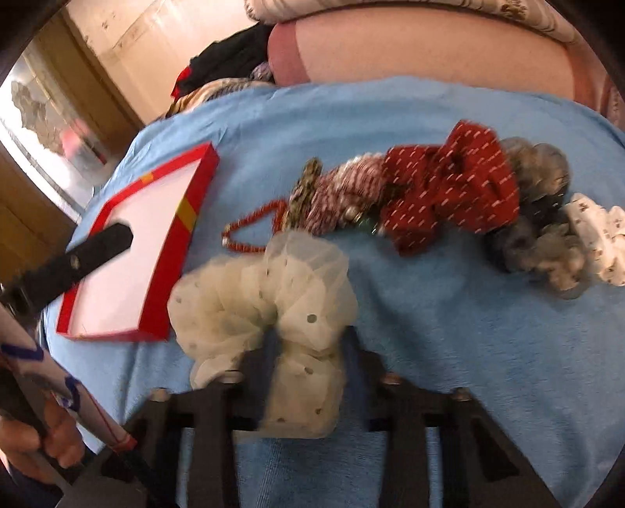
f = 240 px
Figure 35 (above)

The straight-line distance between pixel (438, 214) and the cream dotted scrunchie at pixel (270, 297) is 9.6 cm.
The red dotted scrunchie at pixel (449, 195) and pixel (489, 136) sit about 4.6 cm from each other.
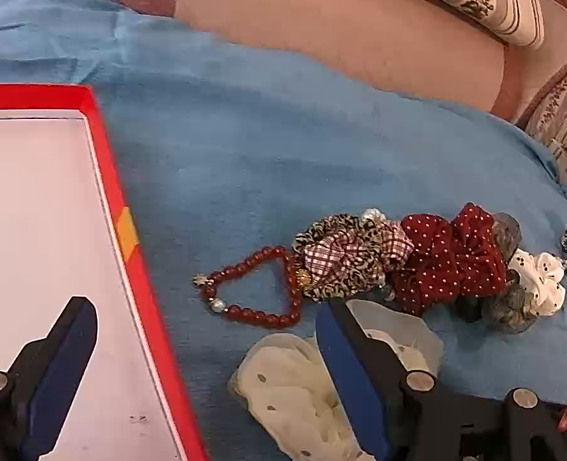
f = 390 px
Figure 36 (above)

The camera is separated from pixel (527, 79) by 69.6 cm.
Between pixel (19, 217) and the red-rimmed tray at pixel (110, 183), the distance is 5.7 cm.
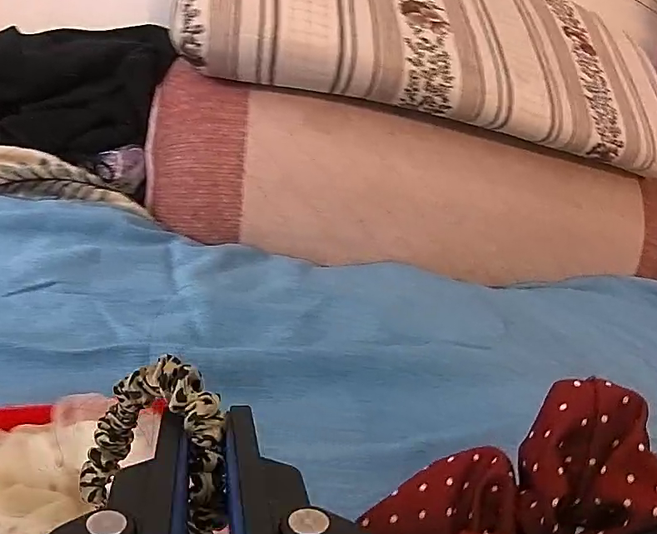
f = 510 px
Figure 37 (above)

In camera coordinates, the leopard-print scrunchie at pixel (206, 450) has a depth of 10.3 cm.
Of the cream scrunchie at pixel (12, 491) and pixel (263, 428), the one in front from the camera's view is the cream scrunchie at pixel (12, 491).
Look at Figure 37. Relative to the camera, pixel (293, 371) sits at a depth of 35.8 cm.
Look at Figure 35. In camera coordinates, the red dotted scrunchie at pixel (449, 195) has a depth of 9.9 cm.
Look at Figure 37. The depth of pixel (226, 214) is 54.7 cm.
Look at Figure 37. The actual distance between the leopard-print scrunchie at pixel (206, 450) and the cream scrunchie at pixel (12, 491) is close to 14.7 cm.
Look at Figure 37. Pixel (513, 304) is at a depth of 56.6 cm.
